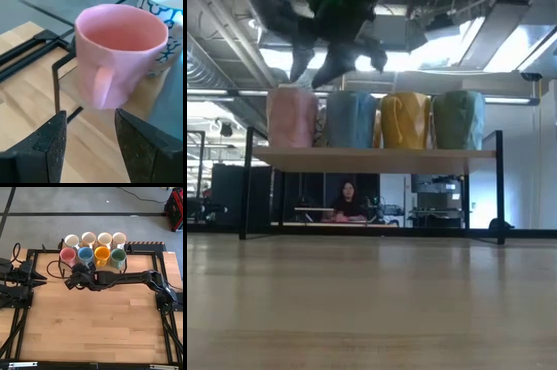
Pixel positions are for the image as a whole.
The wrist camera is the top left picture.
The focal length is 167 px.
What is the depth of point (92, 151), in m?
0.32
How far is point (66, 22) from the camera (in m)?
2.16
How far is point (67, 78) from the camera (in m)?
0.24
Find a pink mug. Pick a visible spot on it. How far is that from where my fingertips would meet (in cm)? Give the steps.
Where the fingertips would meet: at (90, 119), depth ≈ 10.9 cm
Pink mug: at (122, 56), depth ≈ 13.7 cm
Ahead = object depth - fingertip depth = 13.7 - 10.9 = 2.8 cm
Right of the fingertips ≈ 2.9 cm
Down from the fingertips ≈ -4.8 cm
Total distance = √(ahead² + right² + down²) = √(2.8² + 2.9² + (-4.8)²) = 6.3 cm
